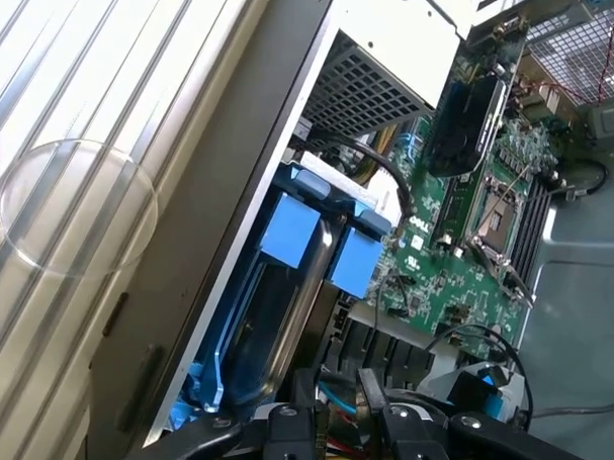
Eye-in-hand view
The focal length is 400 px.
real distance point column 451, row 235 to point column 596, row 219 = 20.2cm
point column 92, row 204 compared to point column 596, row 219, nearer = point column 92, row 204
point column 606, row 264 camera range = 41.4cm
